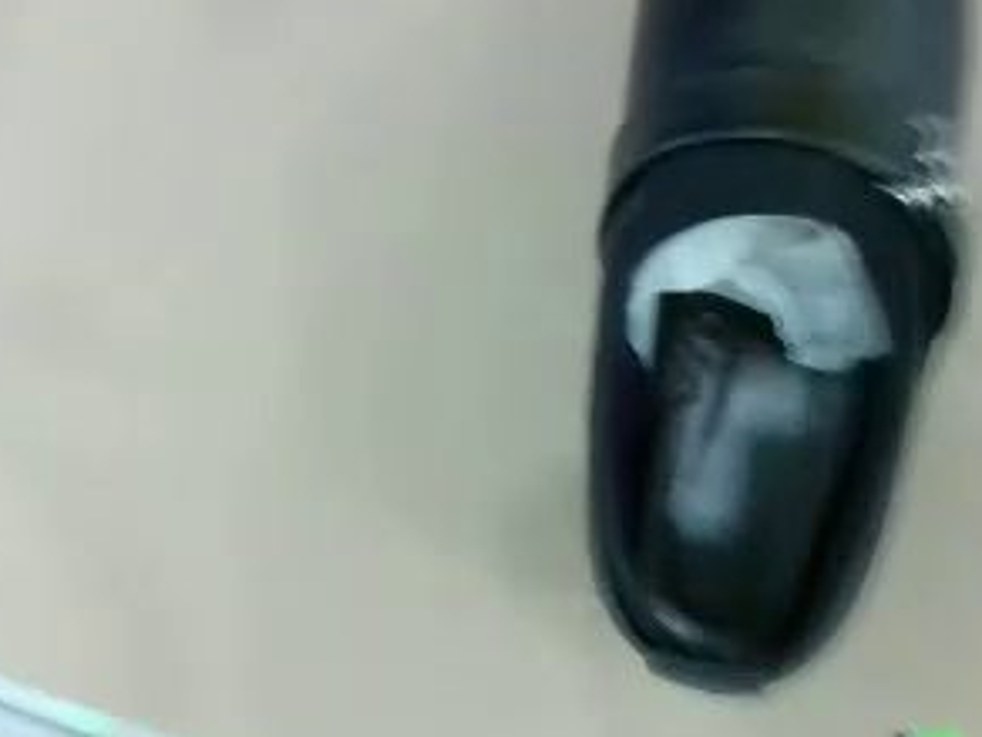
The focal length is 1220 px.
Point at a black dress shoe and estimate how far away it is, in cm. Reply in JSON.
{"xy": [785, 217], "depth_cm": 23.6}
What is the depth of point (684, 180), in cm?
24.1
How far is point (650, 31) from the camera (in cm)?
26.8
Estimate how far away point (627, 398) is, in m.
0.252
